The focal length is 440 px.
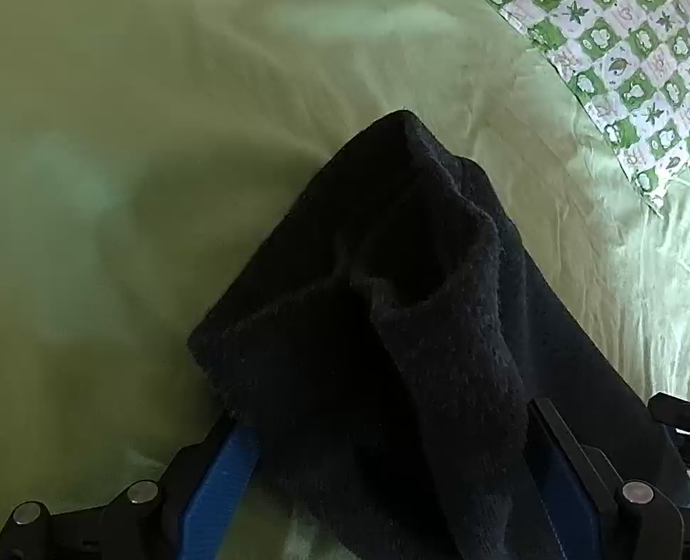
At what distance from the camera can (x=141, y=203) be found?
11.7cm

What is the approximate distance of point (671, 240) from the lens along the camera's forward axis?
0.47m

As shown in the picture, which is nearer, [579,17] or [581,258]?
[581,258]

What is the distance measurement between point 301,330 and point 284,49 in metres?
0.14

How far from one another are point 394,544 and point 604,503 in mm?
62

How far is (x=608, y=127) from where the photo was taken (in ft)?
1.39

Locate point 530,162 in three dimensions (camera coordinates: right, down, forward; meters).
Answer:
(0.129, -0.084, 0.286)

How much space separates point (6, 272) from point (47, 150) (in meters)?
0.04

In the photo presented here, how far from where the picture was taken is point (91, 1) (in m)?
0.12

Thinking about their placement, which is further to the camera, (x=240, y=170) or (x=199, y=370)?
(x=240, y=170)

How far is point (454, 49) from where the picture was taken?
0.28 meters

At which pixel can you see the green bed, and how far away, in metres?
(41, 128), 0.102 metres

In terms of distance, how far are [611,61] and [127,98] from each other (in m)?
0.47

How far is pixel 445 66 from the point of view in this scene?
261 mm

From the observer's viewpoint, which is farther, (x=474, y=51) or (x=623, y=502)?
(x=474, y=51)

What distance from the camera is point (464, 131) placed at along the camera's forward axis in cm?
24.4

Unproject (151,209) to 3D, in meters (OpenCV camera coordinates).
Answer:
(-0.056, -0.020, 0.119)

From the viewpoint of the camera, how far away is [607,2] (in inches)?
13.78
